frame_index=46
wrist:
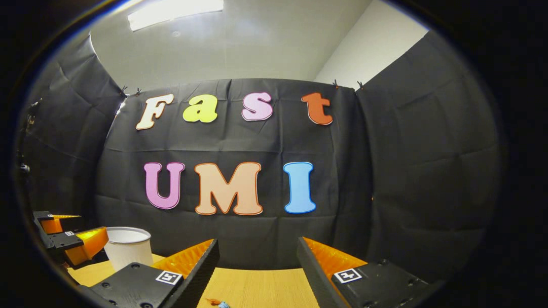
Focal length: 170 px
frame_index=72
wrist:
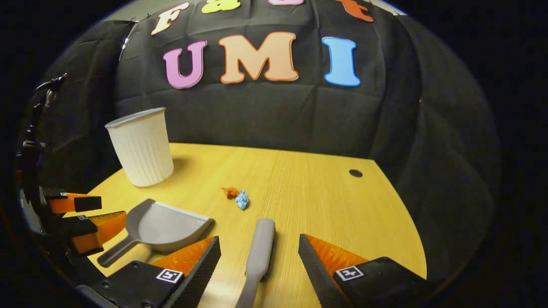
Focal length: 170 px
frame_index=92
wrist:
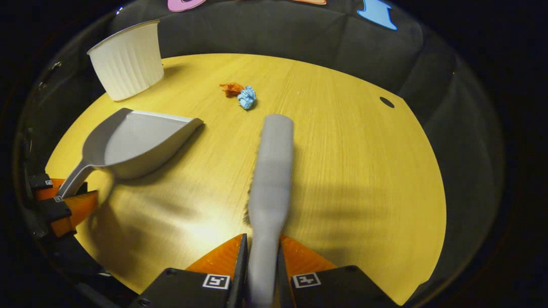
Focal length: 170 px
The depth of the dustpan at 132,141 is 20.8 centimeters.
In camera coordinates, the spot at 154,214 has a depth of 14.7 centimeters.
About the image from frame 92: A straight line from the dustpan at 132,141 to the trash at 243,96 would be 22.4 centimeters long.
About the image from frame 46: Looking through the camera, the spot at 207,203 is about 72.8 centimeters away.
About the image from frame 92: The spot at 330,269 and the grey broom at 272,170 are 9.7 centimeters apart.
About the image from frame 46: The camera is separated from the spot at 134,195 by 66.6 centimeters.
